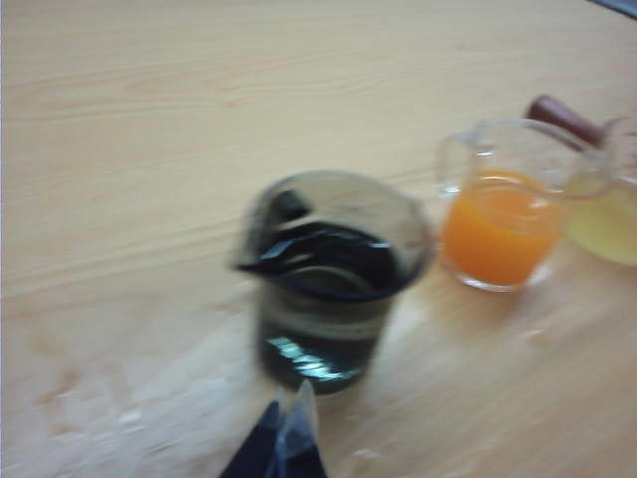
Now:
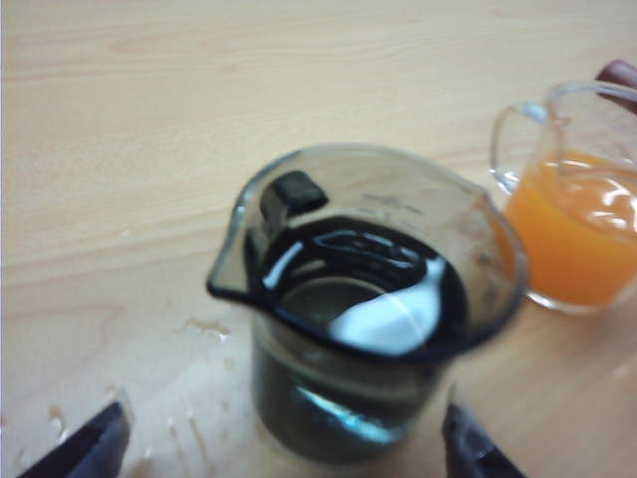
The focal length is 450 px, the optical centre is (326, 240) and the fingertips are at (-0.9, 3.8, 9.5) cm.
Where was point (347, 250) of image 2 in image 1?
[324, 245]
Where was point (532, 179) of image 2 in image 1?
[463, 191]
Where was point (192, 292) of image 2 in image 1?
[209, 283]
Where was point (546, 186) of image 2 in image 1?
[473, 196]
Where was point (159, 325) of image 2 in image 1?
[184, 306]
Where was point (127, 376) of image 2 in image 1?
[162, 343]
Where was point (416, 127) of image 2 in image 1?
[382, 152]
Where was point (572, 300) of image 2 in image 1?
[493, 280]
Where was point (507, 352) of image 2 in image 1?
[443, 318]
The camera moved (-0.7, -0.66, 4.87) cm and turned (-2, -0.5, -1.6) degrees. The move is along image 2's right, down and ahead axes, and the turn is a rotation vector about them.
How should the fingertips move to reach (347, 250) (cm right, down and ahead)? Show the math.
Same point in image 1: (324, 245)
Lens distortion: small
With the camera's turn undone = (324, 245) rotated by (2, 0.5, 1.6) degrees = (328, 229)
Shift in y = 229 - 250 = -21 px
Pixels from centre = 229 - 240 = -11 px
Depth = (focal length × move down - pixels from centre × move ahead) / shift = (450 × (-0.66) - (-11) × 4.87) / (-21) = (-297 - (-53.57)) / (-21) = -243.43 / (-21) = 11.6 cm
Right of the camera = (x - centre x) × depth / focal length = (347 - 326) × 11.6 / 450 = 0.5 cm
Down from the camera = (y - centre y) × depth / focal length = (250 - 240) × 11.6 / 450 = 0.3 cm
From the fingertips = (right, down, depth) - fingertips = (0.5, 0.3, 11.6) - (-0.9, 3.8, 9.5) = (1.4, -3.5, 2.1) cm
If I closed now, would that point be between the fingertips? no
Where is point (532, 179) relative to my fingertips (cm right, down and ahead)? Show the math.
Same point in image 1: (463, 191)
Lens distortion: small
With the camera's turn undone = (463, 191) rotated by (2, 0.5, 1.6) degrees = (469, 179)
Shift in x = 469 - 532 = -63 px
Pixels from centre = 469 - 326 = 143 px
Depth = (focal length × move right - pixels from centre × move ahead) / shift = (450 × (-0.7) - 143 × 4.87) / (-63) = (-315 - 696.41) / (-63) = -1011.41 / (-63) = 16.1 cm
Right of the camera = (x - centre x) × depth / focal length = (532 - 326) × 16.1 / 450 = 7.4 cm
Down from the camera = (y - centre y) × depth / focal length = (179 - 240) × 16.1 / 450 = -2.2 cm
From the fingertips = (right, down, depth) - fingertips = (7.4, -2.2, 16.1) - (-0.9, 3.8, 9.5) = (8.3, -6.0, 6.6) cm
If I closed now, would that point be between the fingertips? no
